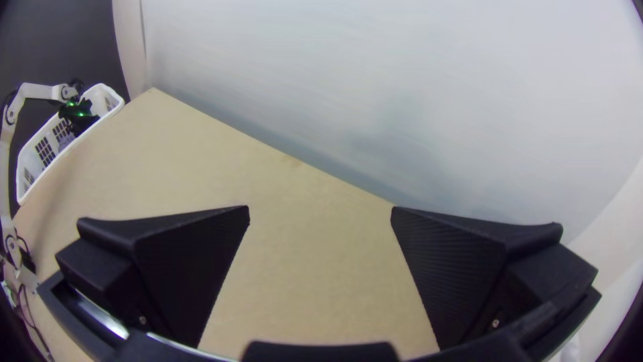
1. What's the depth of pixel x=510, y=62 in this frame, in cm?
28.6
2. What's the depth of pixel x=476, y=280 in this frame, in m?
0.045
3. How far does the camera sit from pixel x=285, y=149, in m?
0.683
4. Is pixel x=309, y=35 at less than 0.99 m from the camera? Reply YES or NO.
YES.
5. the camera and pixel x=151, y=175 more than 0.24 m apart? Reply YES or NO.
YES.
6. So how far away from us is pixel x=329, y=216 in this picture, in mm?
403
